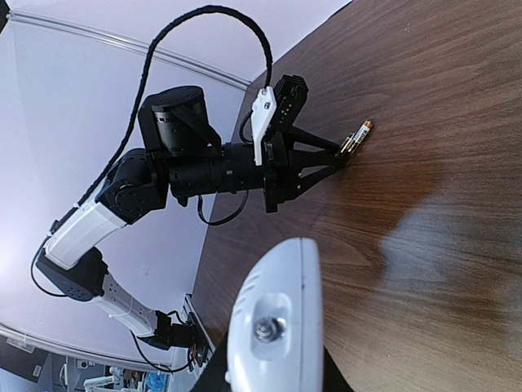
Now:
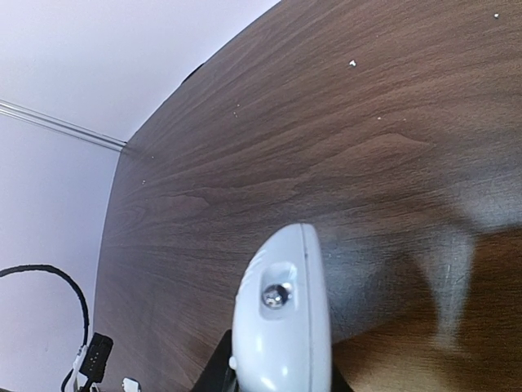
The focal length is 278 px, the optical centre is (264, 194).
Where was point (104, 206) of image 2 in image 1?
[228, 139]
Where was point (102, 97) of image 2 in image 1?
[239, 33]
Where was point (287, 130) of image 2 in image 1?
[464, 38]
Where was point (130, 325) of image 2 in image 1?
[269, 232]
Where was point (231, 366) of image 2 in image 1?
on the gripper
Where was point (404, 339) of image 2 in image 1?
out of view
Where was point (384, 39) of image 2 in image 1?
out of view
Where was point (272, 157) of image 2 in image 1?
[454, 56]
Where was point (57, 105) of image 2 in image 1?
[187, 42]
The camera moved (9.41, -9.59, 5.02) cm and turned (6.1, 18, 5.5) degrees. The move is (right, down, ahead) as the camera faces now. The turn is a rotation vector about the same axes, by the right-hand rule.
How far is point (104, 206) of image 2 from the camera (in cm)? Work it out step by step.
Match in image 1: (228, 139)
Lens distortion: too large to triangulate
Depth ≈ 73.3 cm
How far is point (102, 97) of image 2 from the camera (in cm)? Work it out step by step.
Match in image 1: (239, 33)
Lens distortion: too large to triangulate
Depth ≈ 56.2 cm
